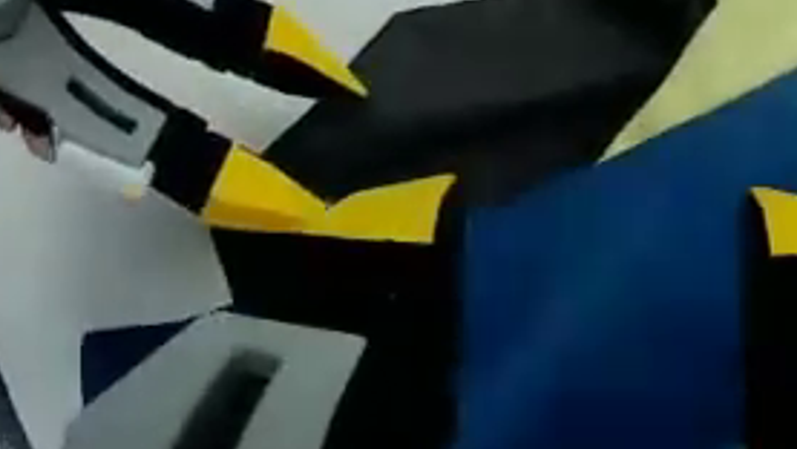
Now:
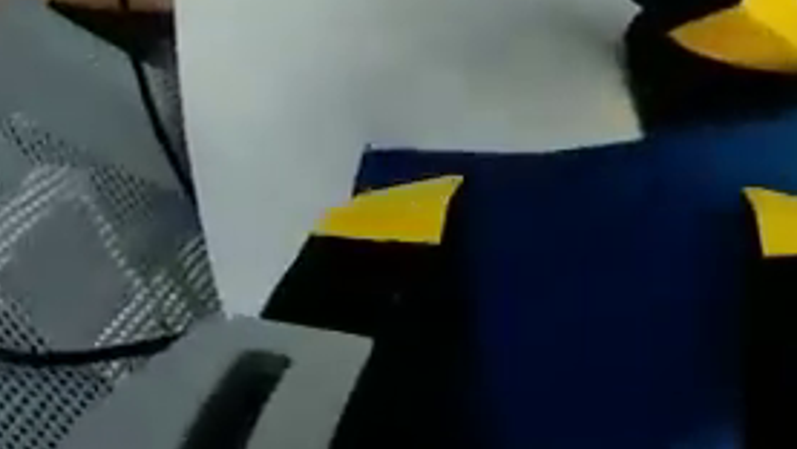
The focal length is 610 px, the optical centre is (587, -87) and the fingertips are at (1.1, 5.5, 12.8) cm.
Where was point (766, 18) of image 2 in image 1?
[252, 201]
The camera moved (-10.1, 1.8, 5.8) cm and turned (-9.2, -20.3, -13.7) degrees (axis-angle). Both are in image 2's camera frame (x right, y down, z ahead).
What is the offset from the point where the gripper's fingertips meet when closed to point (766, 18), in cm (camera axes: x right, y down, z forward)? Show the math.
Same point in image 1: (252, 201)
Lens distortion: too large to triangulate
Estimated depth ≈ 14.0 cm
Right of the camera ≈ 4.3 cm
Down from the camera ≈ 2.5 cm
From the fingertips = (right, down, depth) − fingertips = (4.3, 2.5, 14.0) − (1.1, 5.5, 12.8) = (3.2, -3.0, 1.2) cm
Between the fingers? no
